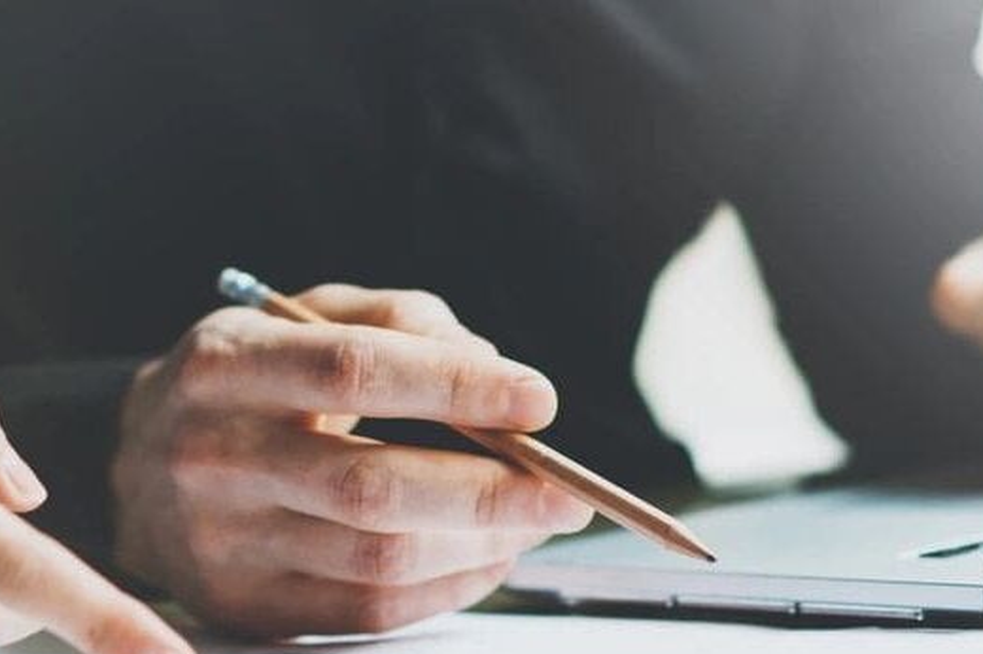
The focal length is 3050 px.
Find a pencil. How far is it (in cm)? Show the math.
Location: (513, 445)
Endpoints: (222, 278), (713, 562)
Apparent span = √((713 - 222)² + (562 - 278)²) = 567 px
Real span ≈ 12.8 cm
Depth = focal length · real span / apparent span = 3050 · 12.8 / 567 = 68.9 cm
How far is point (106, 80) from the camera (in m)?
0.818
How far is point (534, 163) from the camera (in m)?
0.993
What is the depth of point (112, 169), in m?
0.822
